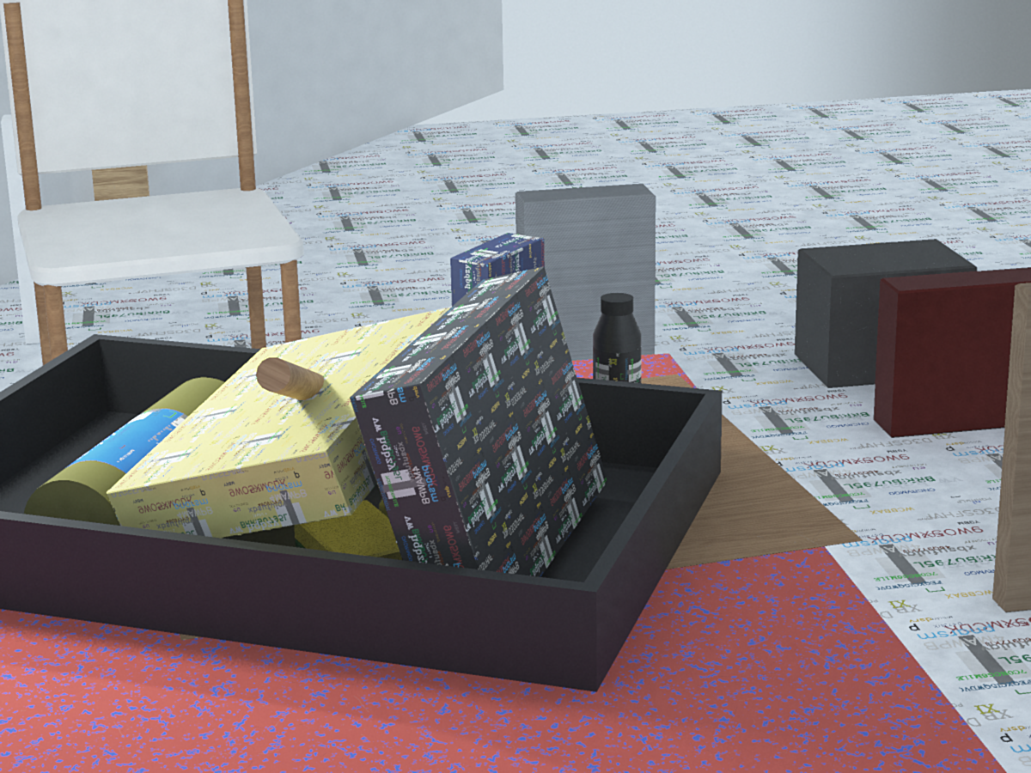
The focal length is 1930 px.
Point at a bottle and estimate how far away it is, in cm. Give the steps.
Position in the image: (617, 341)
Edge pixels: (593, 337), (640, 337)
Span in pixels = 640 − 593 = 47 px
True span ≈ 4.3 cm
Depth = focal length × true span / span in pixels = 1930 × 4.3 / 47 = 176.6 cm
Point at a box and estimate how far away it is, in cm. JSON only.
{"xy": [484, 433], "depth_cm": 138.1}
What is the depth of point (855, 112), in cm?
616.2
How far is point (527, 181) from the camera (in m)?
5.394
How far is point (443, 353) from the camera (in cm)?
136.3
